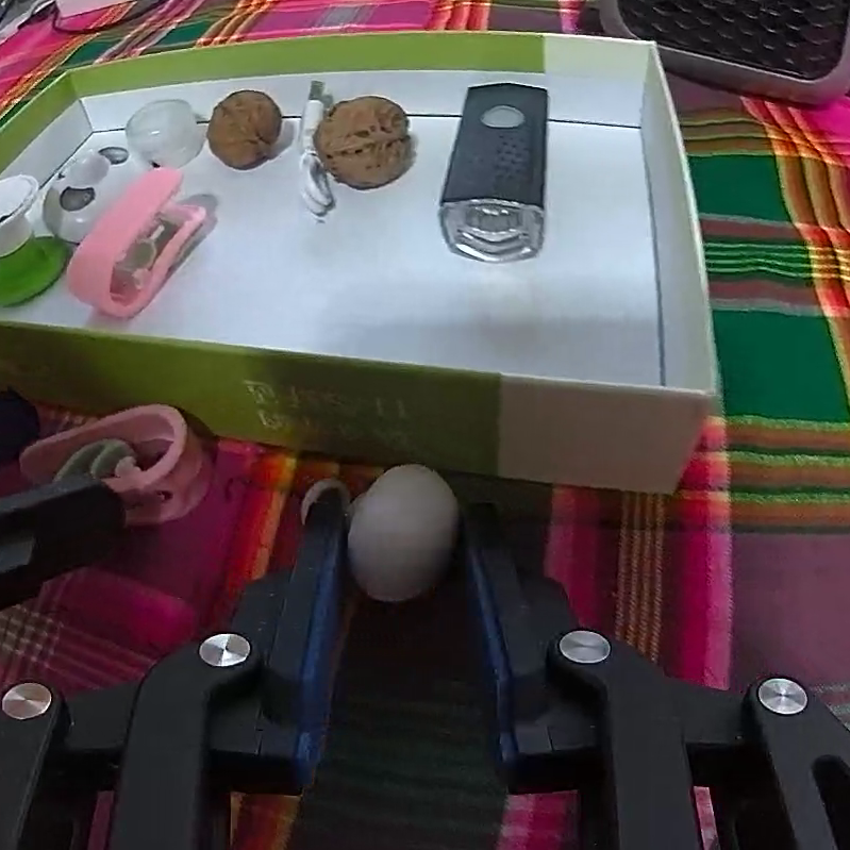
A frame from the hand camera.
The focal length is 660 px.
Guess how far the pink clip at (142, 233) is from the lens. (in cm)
17.3 cm

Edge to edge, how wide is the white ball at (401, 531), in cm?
1.9 cm

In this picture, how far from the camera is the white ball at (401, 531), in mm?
108 mm

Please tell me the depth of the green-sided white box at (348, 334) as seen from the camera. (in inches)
6.5 in

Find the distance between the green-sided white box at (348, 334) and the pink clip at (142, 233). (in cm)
6.7 cm

